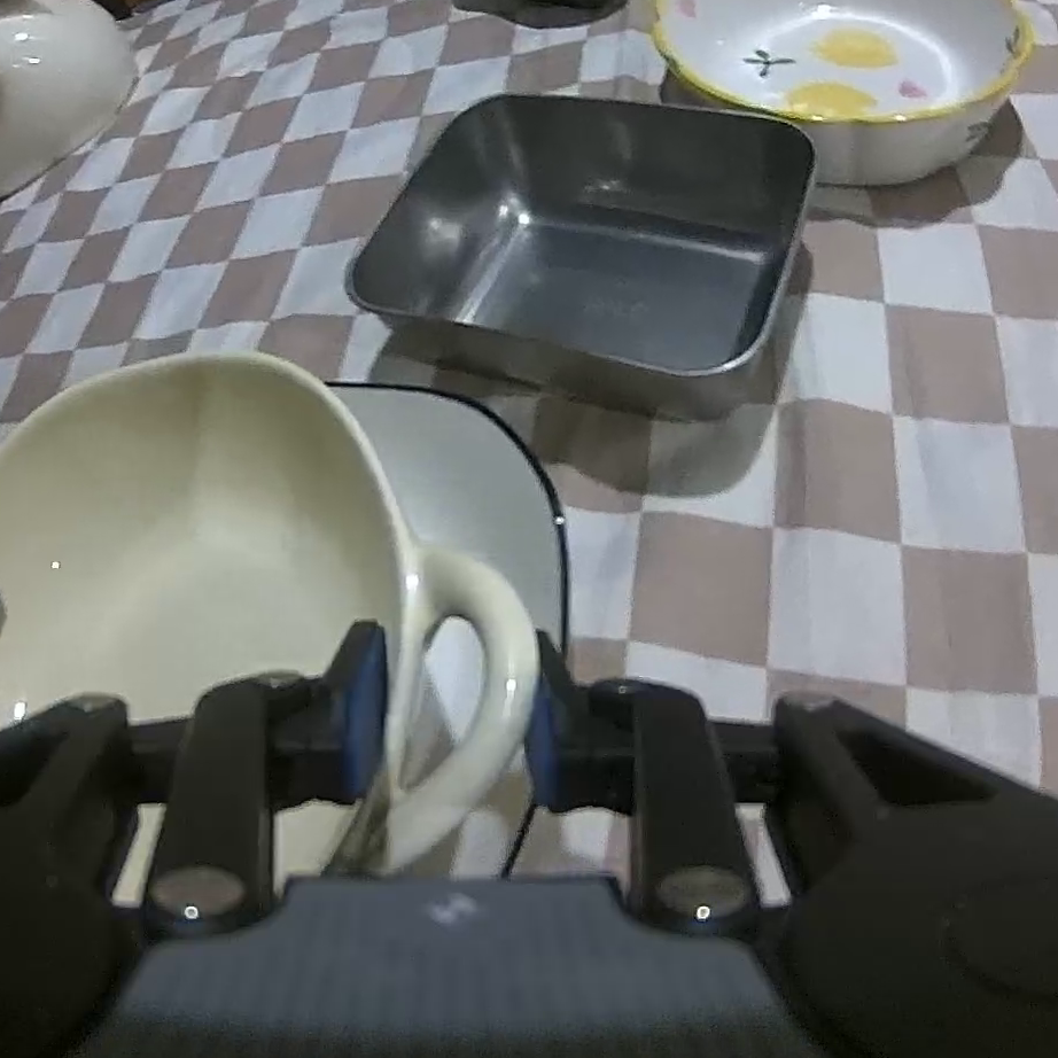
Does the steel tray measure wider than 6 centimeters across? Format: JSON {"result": true}
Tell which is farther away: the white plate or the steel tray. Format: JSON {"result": "steel tray"}
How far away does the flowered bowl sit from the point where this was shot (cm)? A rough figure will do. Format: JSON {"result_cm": 30}
